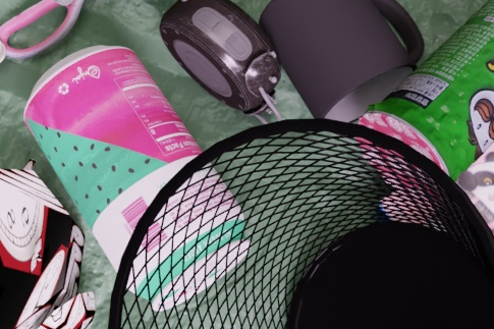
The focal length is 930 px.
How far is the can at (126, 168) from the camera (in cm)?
61.7
